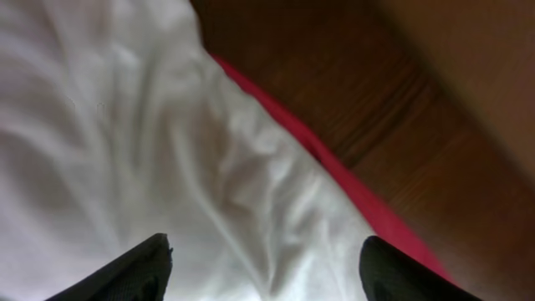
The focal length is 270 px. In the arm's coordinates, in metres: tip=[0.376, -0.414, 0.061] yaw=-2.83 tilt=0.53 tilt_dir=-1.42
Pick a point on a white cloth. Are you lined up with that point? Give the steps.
White cloth: pixel (145, 151)
Going straight down, the gripper lands at: (255, 217)
Error right in the picture: about -0.065 m
Error up in the picture: about 0.039 m
Picture right, in the arm's axes = (cos(yaw), sin(yaw)) = (cos(-2.83), sin(-2.83)) = (-0.952, -0.307)
Picture up, in the arm's axes = (-sin(yaw), cos(yaw)) = (0.307, -0.952)
Move = error right * picture right + error up * picture up = -0.065 * (-0.952, -0.307) + 0.039 * (0.307, -0.952) = (0.074, -0.017) m
New position = tip + move = (0.376, -0.414) + (0.074, -0.017) = (0.450, -0.431) m
Distance to move = sqrt(0.074^2 + (-0.017)^2) = 0.076 m
Lined up (within 0.02 m)? 0.076 >= 0.02, so no
